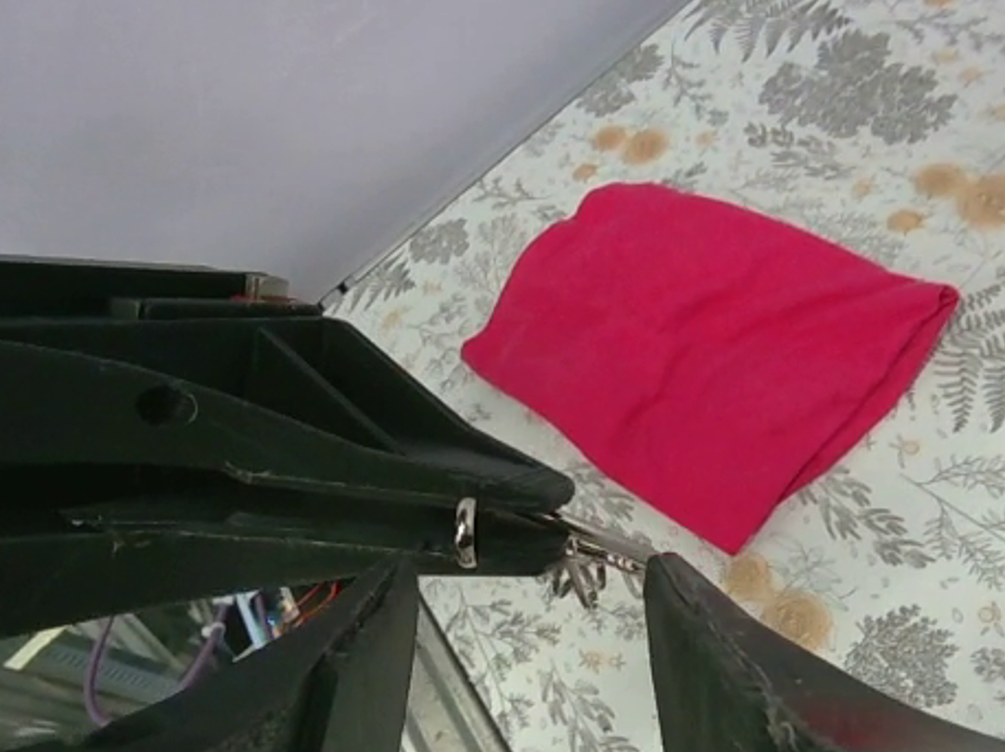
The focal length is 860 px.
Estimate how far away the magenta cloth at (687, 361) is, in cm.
61.3
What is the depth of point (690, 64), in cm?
74.0
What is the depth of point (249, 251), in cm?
80.0
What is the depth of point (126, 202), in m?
0.716
